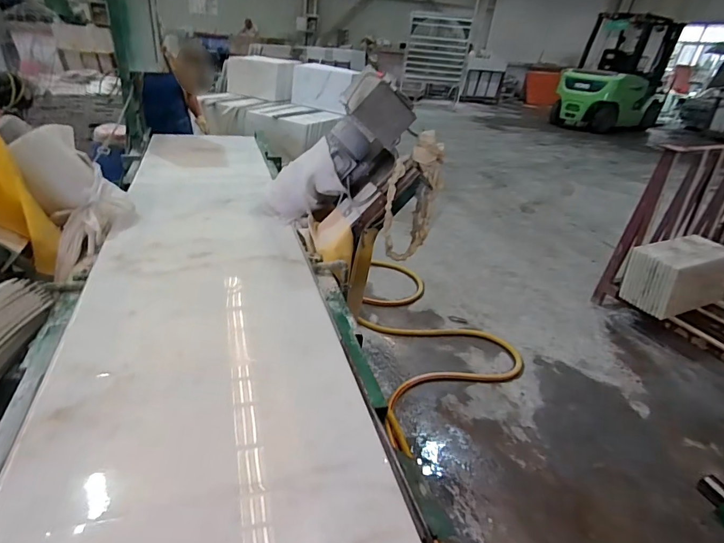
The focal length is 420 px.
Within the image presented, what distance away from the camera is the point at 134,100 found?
2.105 meters

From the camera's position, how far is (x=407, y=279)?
2.615 metres

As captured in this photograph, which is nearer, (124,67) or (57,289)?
(57,289)

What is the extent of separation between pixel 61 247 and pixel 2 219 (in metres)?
0.168

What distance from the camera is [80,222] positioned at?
125.9cm

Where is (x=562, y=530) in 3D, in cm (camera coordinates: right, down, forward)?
(66.6, 86.9, 143.1)

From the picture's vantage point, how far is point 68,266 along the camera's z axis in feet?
4.090

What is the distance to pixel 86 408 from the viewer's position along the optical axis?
71.6 cm

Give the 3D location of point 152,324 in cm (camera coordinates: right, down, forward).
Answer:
(-48.7, 12.5, 93.7)

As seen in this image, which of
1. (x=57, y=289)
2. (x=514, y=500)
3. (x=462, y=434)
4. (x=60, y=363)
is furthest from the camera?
(x=462, y=434)

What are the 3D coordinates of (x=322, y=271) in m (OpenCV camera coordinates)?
(-0.134, 0.001, 1.363)

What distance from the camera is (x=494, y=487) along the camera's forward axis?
1537 millimetres

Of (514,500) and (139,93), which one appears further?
(139,93)

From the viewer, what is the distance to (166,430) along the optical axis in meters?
0.704

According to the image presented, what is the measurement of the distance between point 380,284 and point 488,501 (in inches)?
53.89

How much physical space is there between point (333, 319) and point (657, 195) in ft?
7.129

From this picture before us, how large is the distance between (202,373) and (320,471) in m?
0.322

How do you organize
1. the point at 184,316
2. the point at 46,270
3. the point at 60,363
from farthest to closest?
the point at 46,270 > the point at 184,316 > the point at 60,363

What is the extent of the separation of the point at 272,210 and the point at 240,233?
0.647ft

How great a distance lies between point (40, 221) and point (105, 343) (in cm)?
60.1

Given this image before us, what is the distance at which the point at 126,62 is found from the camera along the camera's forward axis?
205.3cm

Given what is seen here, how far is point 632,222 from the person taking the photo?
245.7 cm

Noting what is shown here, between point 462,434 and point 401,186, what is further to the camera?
point 462,434
